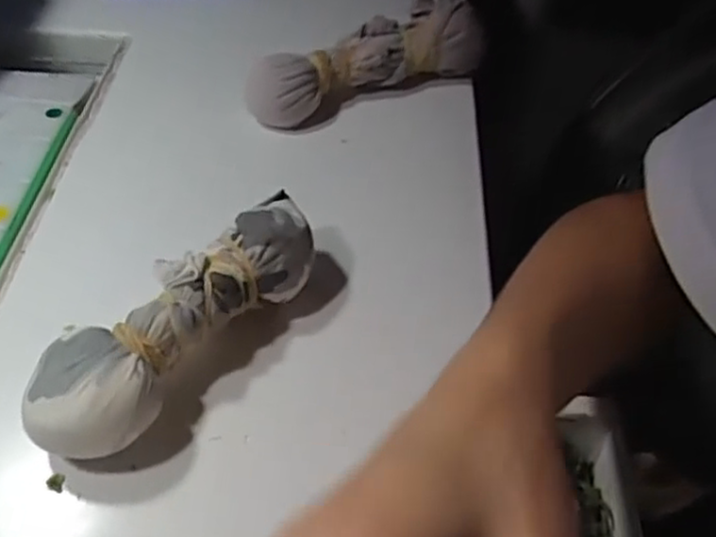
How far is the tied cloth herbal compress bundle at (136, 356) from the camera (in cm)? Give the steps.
Opposite edges: (33, 443), (297, 206)
Physical span: about 16.5 cm
Apparent span = sqrt((297 - 33)^2 + (443 - 206)^2) = 355 px
Focal length: about 710 px
Distance = focal length * physical span / apparent span = 710 * 16.5 / 355 = 33.0 cm
